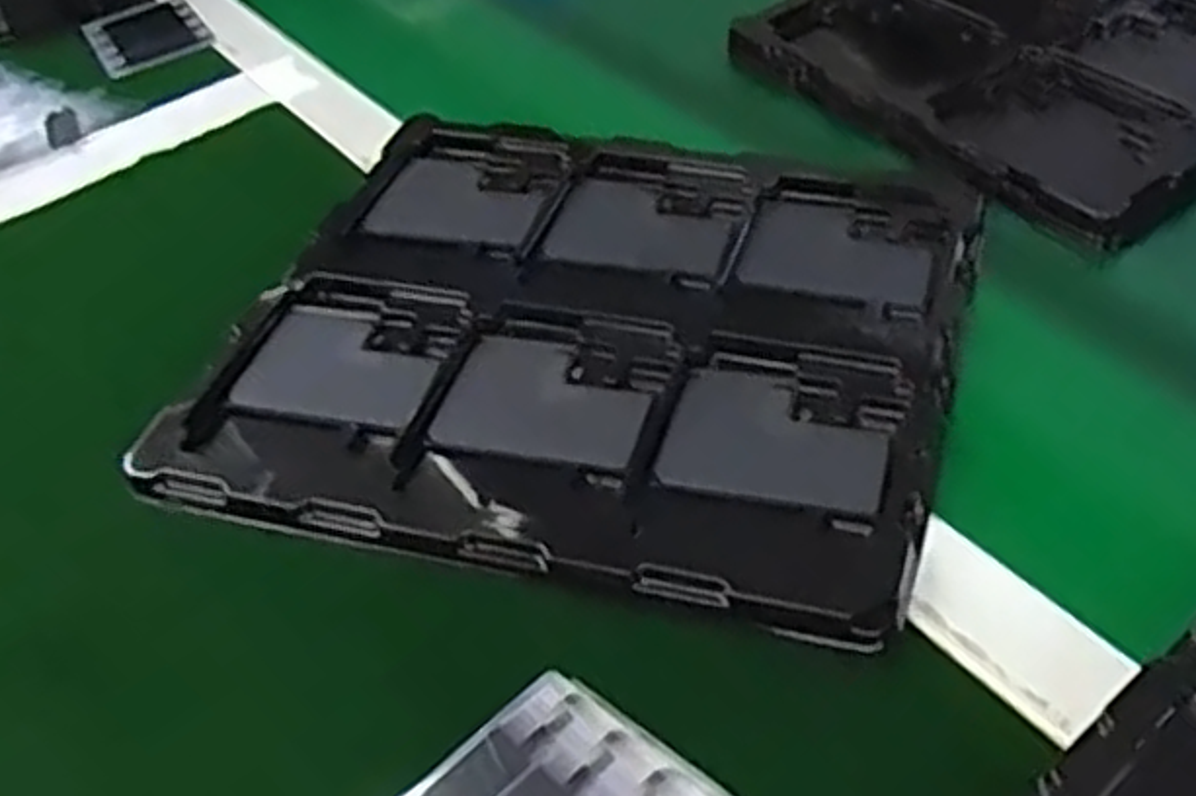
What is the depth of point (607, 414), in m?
0.550
